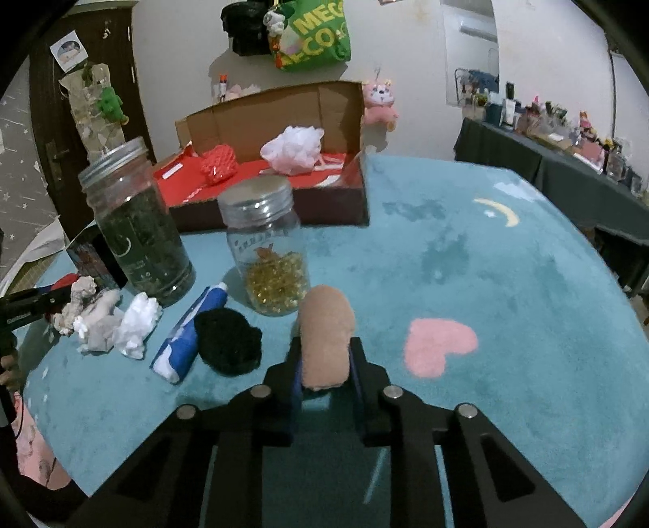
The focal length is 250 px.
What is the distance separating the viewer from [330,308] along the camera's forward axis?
11.9 centimetres

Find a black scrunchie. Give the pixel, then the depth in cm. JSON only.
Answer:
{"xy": [227, 345], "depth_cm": 11.5}

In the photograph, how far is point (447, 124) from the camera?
923 millimetres

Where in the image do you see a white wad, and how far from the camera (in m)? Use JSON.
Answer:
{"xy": [137, 325], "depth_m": 0.138}

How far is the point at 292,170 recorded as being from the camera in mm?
330

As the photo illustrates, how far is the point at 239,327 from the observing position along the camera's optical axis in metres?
0.119

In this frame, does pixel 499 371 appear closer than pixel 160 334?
Yes

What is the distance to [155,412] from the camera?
0.107 m

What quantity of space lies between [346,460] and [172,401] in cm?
10.2

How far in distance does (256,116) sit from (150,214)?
34.7 centimetres

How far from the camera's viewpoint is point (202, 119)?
37.3cm

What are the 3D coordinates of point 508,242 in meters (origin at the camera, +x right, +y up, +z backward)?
(0.176, 0.038, -0.190)

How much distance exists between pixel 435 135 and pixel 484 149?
12.88 inches

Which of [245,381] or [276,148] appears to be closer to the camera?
[245,381]

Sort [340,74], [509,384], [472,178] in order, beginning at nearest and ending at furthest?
[509,384] → [472,178] → [340,74]

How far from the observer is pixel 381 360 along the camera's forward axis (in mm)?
126

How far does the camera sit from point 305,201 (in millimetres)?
207

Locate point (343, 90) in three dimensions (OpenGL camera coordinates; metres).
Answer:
(0.030, 0.316, -0.322)

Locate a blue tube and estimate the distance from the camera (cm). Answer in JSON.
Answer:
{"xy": [188, 334], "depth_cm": 13.2}

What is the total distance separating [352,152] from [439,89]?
918mm
